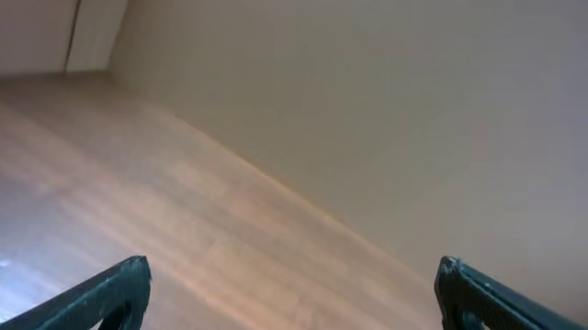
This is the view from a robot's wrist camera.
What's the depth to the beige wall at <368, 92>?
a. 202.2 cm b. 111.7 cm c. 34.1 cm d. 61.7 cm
d. 61.7 cm
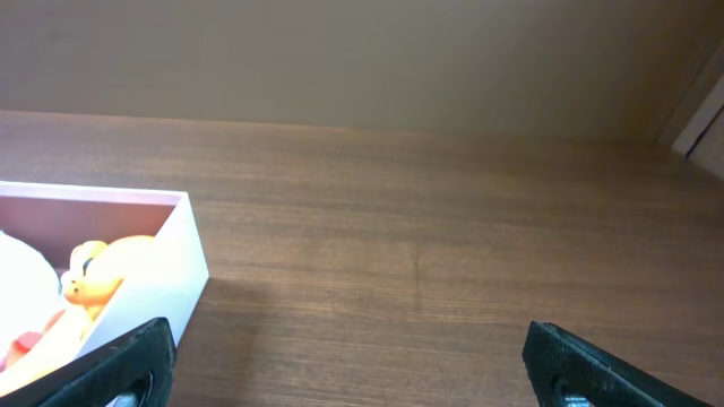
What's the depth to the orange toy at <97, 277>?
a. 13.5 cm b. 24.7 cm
b. 24.7 cm
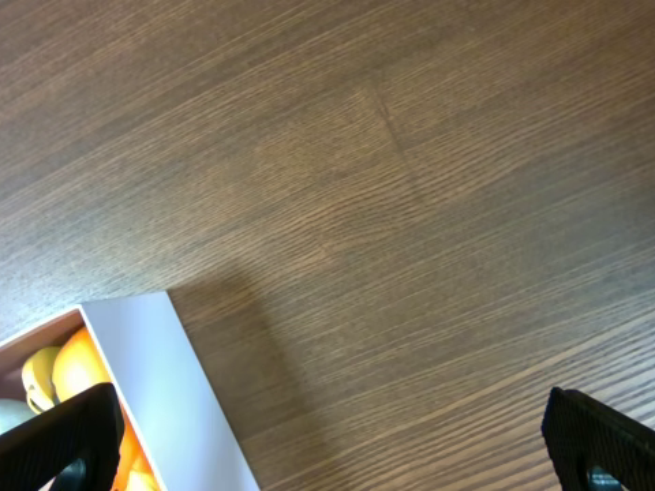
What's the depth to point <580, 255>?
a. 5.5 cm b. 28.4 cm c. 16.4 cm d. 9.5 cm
b. 28.4 cm
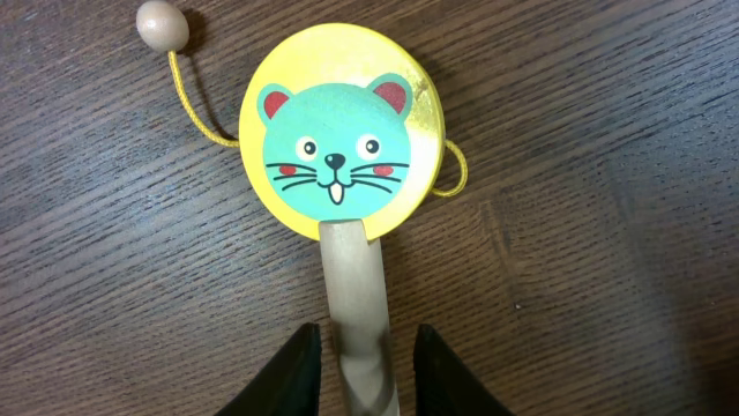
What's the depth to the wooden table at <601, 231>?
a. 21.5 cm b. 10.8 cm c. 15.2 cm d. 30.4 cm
b. 10.8 cm
